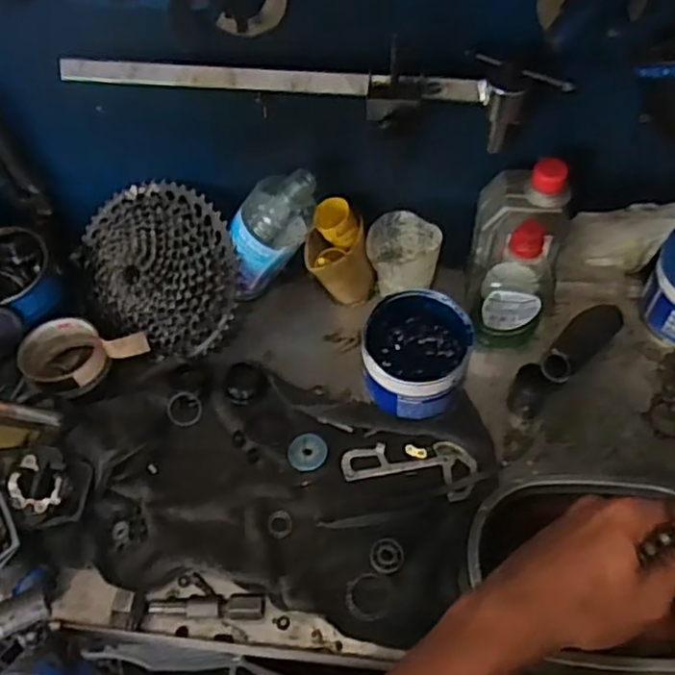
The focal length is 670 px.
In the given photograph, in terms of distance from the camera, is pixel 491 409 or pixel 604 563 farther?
pixel 491 409

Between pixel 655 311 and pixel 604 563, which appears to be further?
pixel 655 311

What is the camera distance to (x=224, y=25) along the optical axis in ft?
1.788

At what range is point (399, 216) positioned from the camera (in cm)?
68.9

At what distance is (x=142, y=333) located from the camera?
2.312 ft

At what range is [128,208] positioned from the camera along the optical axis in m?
0.717

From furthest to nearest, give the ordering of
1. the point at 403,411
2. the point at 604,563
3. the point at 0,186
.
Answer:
1. the point at 0,186
2. the point at 403,411
3. the point at 604,563

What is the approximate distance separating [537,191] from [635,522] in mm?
326

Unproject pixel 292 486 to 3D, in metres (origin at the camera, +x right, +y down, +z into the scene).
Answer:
(-0.042, 0.139, 0.624)

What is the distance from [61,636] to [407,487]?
322 mm

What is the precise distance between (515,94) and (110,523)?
52.1cm

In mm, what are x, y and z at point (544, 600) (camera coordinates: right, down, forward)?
(108, 137, 348)

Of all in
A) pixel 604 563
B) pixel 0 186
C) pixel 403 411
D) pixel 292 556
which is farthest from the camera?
pixel 0 186

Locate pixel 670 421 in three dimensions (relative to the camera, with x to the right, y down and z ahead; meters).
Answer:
(0.324, 0.082, 0.650)

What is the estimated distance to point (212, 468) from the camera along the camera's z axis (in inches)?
25.48

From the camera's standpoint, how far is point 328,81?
56.1 centimetres

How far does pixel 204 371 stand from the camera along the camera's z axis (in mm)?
694

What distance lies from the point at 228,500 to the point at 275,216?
0.904 feet

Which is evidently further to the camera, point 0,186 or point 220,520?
point 0,186

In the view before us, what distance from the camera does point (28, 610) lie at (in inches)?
19.52

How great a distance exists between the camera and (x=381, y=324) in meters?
0.668

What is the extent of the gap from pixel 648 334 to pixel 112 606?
586mm

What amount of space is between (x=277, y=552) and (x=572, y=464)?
0.949 feet
